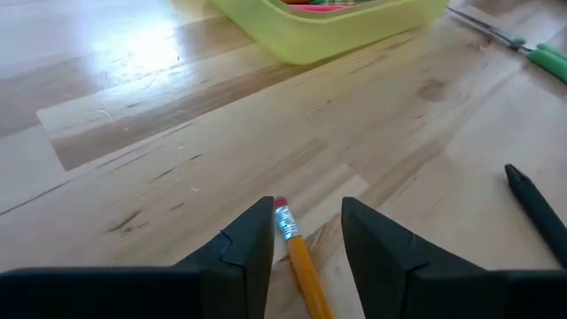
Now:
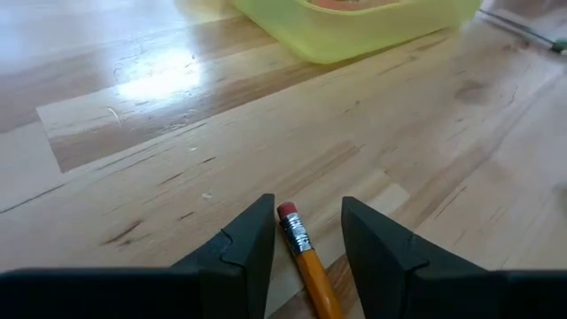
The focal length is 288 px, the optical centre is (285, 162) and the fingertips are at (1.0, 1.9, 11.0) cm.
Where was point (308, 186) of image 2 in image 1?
[282, 179]
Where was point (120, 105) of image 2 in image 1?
[114, 107]
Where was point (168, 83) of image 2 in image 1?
[156, 85]
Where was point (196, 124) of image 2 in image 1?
[183, 124]
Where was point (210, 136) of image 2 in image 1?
[196, 135]
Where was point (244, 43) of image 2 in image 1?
[226, 44]
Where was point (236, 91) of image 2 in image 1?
[219, 92]
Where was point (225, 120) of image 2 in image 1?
[210, 119]
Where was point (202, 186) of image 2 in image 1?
[190, 180]
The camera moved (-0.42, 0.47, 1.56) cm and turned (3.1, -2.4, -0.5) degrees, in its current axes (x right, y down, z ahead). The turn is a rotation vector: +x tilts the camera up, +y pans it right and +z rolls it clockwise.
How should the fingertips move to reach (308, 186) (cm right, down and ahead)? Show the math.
In image 1: (282, 179)
Lens distortion: small
With the camera's turn undone = (282, 179) rotated by (-3.1, 2.4, 0.5) degrees = (294, 195)
Parallax in x = 294 - 308 = -14 px
Pixels from centre = 294 - 285 = 9 px
Depth = (focal length * move right - pixels from centre * move ahead) / parallax = (288 * (-0.42) - 9 * 1.56) / (-14) = (-120.96 - 14.04) / (-14) = -135 / (-14) = 9.6 cm
Right of the camera = (x - centre x) * depth / focal length = (308 - 285) * 9.6 / 288 = 0.8 cm
Down from the camera = (y - centre y) * depth / focal length = (186 - 162) * 9.6 / 288 = 0.8 cm
Offset = (right, down, depth) - fingertips = (0.8, 0.8, 9.6) - (1.0, 1.9, 11.0) = (-0.2, -1.1, -1.4) cm
Would the fingertips close on that exact spot? maybe
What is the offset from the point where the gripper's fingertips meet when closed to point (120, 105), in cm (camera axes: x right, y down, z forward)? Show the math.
In image 1: (114, 107)
Lens distortion: small
With the camera's turn undone = (114, 107) rotated by (-3.1, 2.4, 0.5) degrees = (132, 123)
Parallax in y = 123 - 105 = 18 px
Pixels from centre = 123 - 162 = -39 px
Depth = (focal length * move down - pixels from centre * move ahead) / parallax = (288 * 0.47 - (-39) * 1.56) / 18 = (135.36 - (-60.84)) / 18 = 196.2 / 18 = 10.9 cm
Right of the camera = (x - centre x) * depth / focal length = (120 - 285) * 10.9 / 288 = -6.2 cm
Down from the camera = (y - centre y) * depth / focal length = (105 - 162) * 10.9 / 288 = -2.2 cm
Offset = (right, down, depth) - fingertips = (-6.2, -2.2, 10.9) - (1.0, 1.9, 11.0) = (-7.2, -4.1, -0.1) cm
Would the fingertips close on that exact spot? no
